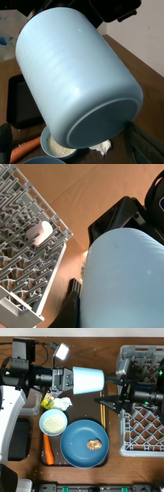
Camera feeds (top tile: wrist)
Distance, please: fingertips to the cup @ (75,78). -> The cup @ (75,78) is 4.2 centimeters away.
